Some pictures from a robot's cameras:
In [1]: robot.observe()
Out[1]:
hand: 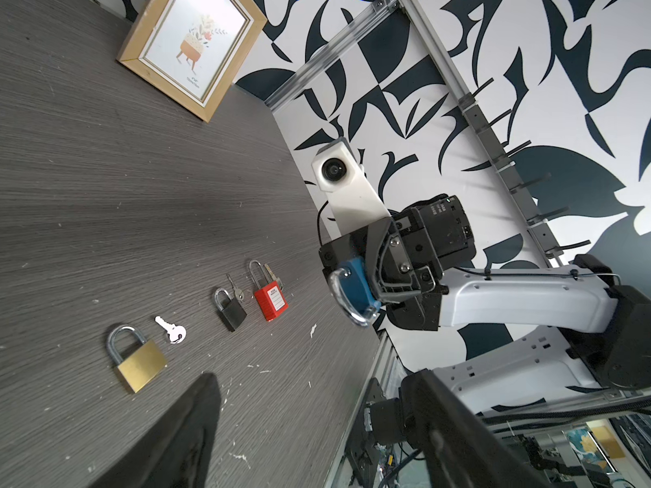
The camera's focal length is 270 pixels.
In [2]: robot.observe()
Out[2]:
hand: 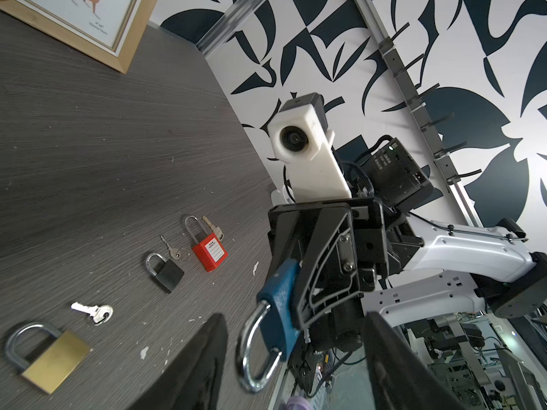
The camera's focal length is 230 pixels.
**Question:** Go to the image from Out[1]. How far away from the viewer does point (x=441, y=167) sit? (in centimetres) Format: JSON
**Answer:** {"estimate_cm": 71.1}

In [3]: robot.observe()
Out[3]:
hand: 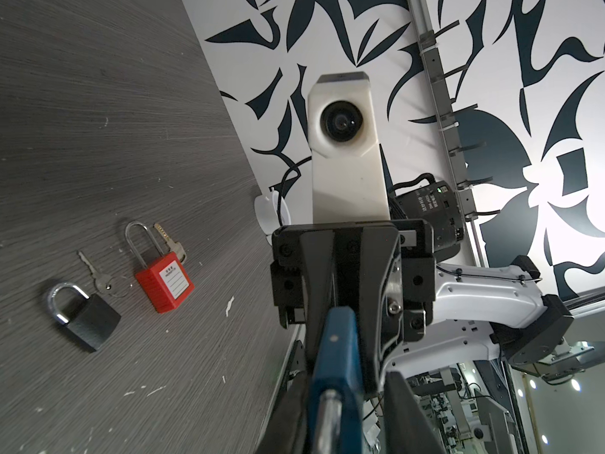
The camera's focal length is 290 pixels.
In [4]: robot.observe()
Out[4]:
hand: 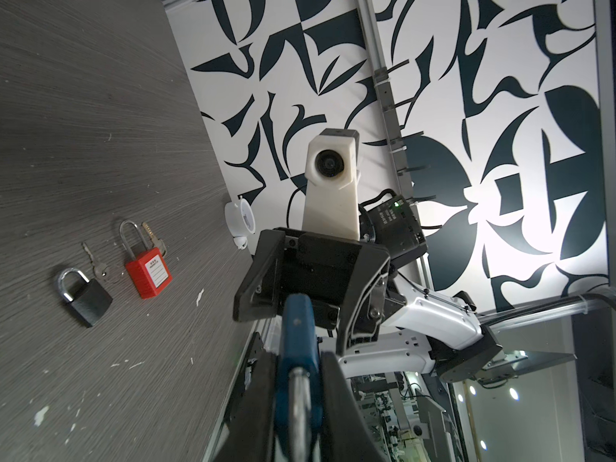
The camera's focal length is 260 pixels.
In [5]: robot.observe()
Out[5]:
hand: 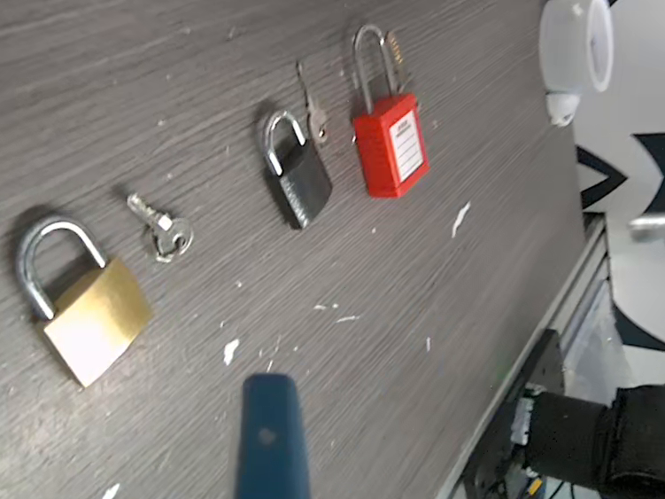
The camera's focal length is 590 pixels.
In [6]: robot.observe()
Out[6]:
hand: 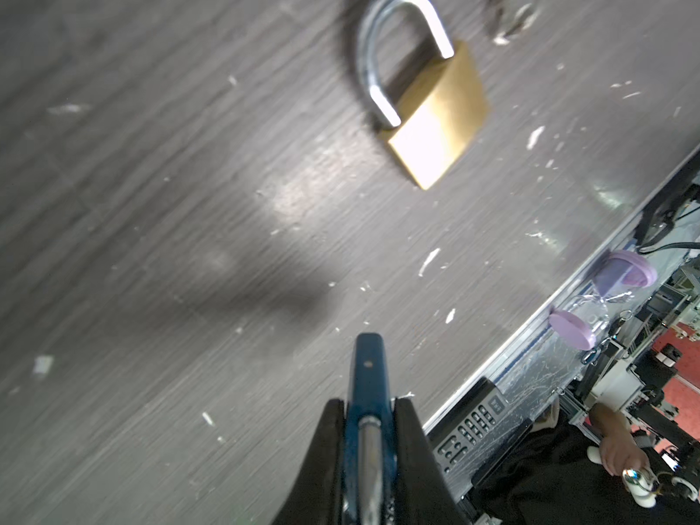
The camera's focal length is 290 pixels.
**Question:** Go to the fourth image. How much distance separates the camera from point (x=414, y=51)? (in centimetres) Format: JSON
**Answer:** {"estimate_cm": 62.2}

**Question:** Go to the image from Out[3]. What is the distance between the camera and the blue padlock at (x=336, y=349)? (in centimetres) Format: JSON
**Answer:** {"estimate_cm": 8.7}

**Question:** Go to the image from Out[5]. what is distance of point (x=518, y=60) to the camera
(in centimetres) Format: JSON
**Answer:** {"estimate_cm": 52.1}

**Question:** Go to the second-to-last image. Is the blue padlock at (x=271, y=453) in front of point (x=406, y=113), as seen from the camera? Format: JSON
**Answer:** {"estimate": true}

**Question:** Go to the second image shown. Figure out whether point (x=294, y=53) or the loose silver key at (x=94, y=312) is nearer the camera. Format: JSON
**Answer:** {"estimate": "loose silver key at (x=94, y=312)"}

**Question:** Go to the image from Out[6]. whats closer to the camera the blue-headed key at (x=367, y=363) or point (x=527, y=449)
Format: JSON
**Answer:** {"estimate": "blue-headed key at (x=367, y=363)"}

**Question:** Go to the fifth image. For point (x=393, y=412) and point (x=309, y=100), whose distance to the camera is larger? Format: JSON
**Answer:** {"estimate": "point (x=393, y=412)"}

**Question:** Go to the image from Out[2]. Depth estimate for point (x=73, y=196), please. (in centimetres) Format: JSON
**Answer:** {"estimate_cm": 27.6}

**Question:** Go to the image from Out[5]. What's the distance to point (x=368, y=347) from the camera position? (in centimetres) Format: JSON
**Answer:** {"estimate_cm": 35.2}

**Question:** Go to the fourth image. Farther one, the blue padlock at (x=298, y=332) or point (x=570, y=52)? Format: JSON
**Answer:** {"estimate": "point (x=570, y=52)"}

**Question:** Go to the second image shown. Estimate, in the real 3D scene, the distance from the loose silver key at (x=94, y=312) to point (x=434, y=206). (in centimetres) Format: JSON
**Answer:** {"estimate_cm": 75.6}

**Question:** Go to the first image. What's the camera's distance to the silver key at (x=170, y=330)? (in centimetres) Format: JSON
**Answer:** {"estimate_cm": 27.5}

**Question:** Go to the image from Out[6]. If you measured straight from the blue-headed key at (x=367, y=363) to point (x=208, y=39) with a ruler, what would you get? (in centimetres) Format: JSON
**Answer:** {"estimate_cm": 8.7}

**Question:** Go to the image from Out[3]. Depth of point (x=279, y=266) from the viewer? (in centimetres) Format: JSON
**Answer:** {"estimate_cm": 18.3}

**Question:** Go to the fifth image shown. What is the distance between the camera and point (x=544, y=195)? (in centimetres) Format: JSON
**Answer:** {"estimate_cm": 58.5}

